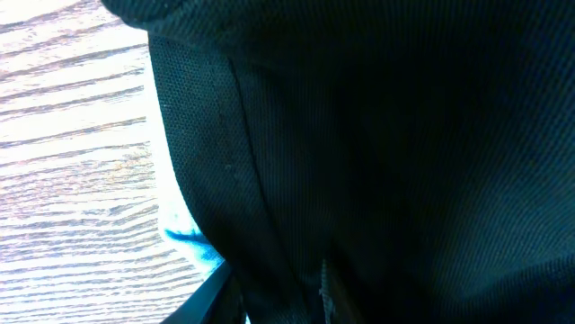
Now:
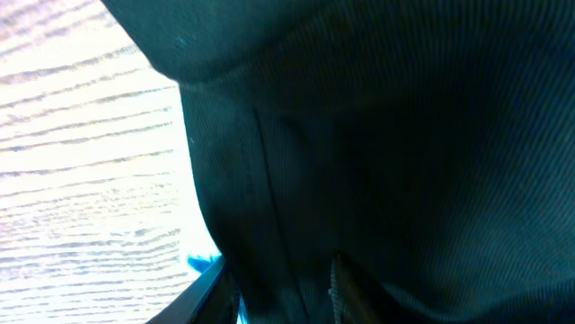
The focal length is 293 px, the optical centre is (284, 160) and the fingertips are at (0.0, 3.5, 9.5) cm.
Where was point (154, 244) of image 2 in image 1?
[132, 222]
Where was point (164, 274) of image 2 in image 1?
[144, 254]
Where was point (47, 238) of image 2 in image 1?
[15, 217]
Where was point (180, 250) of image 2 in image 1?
[159, 229]
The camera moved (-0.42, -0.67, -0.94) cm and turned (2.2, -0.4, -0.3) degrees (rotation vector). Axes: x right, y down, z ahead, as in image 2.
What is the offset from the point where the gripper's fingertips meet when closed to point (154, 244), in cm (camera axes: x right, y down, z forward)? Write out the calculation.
Match in image 1: (132, 222)
Lens distortion: small
With the camera's turn undone = (132, 222) rotated by (-2.2, 0.4, 0.3) degrees = (133, 233)
Disparity in x = 133 − 154 = -21 px
Pixels from centre = 133 − 284 = -151 px
Depth = (focal length × move right − pixels from centre × move ahead) / disparity = (293 × (-0.42) − (-151) × (-0.94)) / (-21) = (-123.06 − 141.94) / (-21) = -265 / (-21) = 12.6 cm
Right of the camera = (x − centre x) × depth / focal length = (154 − 284) × 12.6 / 293 = -5.6 cm
Down from the camera = (y − centre y) × depth / focal length = (244 − 160) × 12.6 / 293 = 3.6 cm
From the fingertips = (right, down, depth) − fingertips = (-5.6, 3.6, 12.6) − (0.0, 3.5, 9.5) = (-5.6, 0.1, 3.1) cm
Would the fingertips close on that exact spot? no
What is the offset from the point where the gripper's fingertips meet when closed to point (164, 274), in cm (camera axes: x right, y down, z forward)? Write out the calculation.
Match in image 1: (144, 254)
Lens distortion: small
With the camera's turn undone = (144, 254) rotated by (-2.2, 0.4, 0.3) degrees = (144, 265)
Disparity in x = 144 − 164 = -20 px
Pixels from centre = 144 − 284 = -140 px
Depth = (focal length × move right − pixels from centre × move ahead) / disparity = (293 × (-0.42) − (-140) × (-0.94)) / (-20) = (-123.06 − 131.6) / (-20) = -254.66 / (-20) = 12.7 cm
Right of the camera = (x − centre x) × depth / focal length = (164 − 284) × 12.7 / 293 = -5.2 cm
Down from the camera = (y − centre y) × depth / focal length = (274 − 160) × 12.7 / 293 = 4.9 cm
From the fingertips = (right, down, depth) − fingertips = (-5.2, 4.9, 12.7) − (0.0, 3.5, 9.5) = (-5.2, 1.4, 3.2) cm
Would the fingertips close on that exact spot? no
